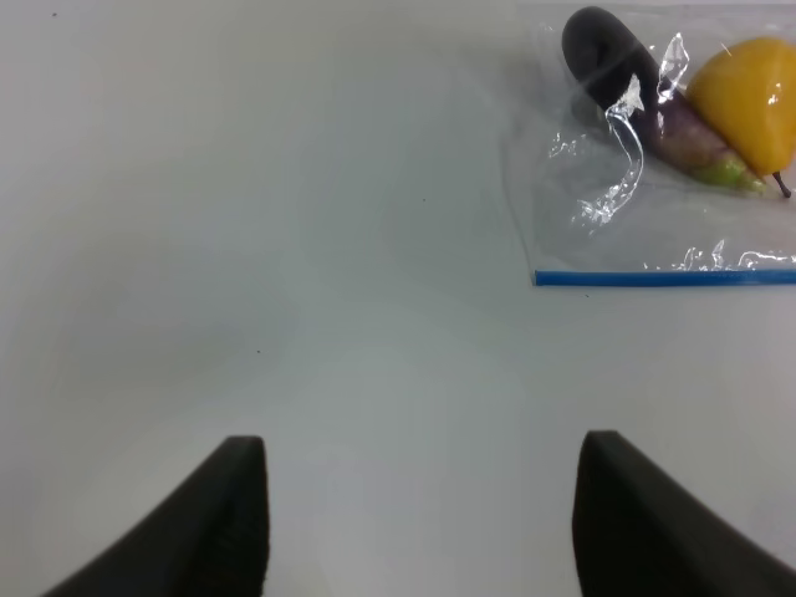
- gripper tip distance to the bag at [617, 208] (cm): 37.6
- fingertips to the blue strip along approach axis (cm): 30.2
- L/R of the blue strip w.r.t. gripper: right
